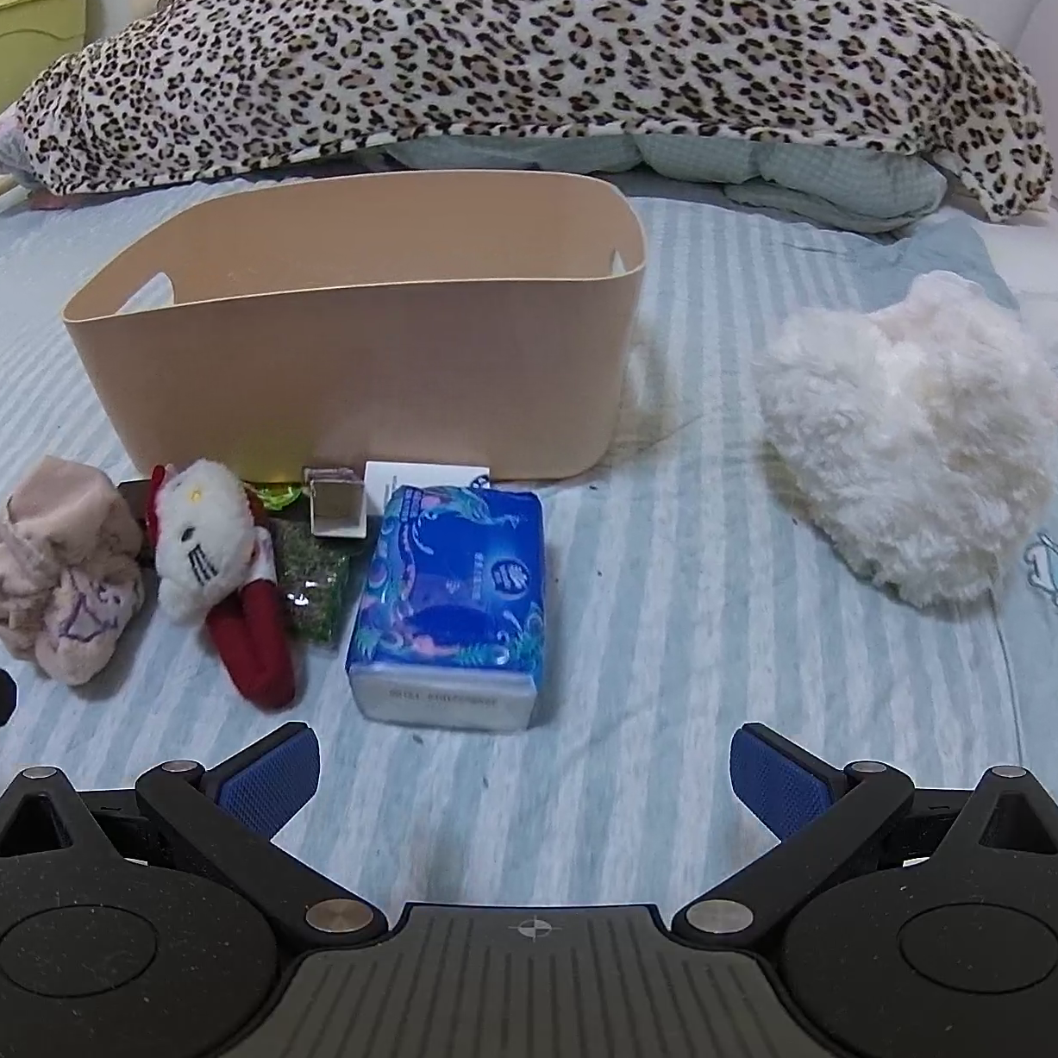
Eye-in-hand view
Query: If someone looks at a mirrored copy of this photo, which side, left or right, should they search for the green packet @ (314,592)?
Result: right
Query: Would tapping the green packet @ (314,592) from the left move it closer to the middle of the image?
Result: yes
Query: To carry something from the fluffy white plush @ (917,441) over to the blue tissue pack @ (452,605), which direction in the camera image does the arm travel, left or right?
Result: left
